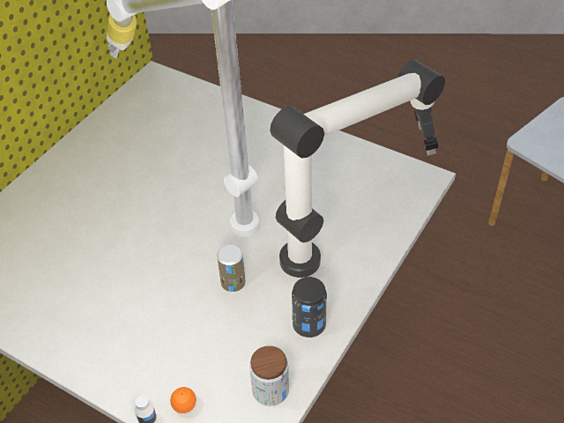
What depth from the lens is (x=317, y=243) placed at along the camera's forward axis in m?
2.135

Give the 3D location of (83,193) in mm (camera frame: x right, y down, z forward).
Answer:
(-586, -53, 2288)

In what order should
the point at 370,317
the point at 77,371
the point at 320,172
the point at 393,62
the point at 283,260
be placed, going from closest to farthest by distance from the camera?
the point at 77,371
the point at 283,260
the point at 320,172
the point at 370,317
the point at 393,62

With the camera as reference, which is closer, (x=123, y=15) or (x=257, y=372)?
(x=257, y=372)

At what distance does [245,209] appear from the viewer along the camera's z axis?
2.094 m

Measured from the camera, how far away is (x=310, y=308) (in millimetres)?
1833

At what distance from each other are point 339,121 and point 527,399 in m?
1.490

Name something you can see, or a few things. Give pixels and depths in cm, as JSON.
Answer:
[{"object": "jar", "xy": [269, 375], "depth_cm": 171.1}, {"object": "can", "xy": [231, 268], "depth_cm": 195.3}]

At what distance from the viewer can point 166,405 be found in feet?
5.952

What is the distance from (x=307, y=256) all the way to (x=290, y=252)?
0.045 meters

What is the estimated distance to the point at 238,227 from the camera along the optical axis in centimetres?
213.5

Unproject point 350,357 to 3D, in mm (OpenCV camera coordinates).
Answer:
(253, 540, 2875)

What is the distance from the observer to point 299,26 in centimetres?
423.5

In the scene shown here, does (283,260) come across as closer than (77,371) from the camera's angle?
No

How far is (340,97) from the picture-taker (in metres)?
3.889

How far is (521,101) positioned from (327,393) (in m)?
1.888

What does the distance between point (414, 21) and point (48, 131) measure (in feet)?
7.948

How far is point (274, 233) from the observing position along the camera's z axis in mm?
2163
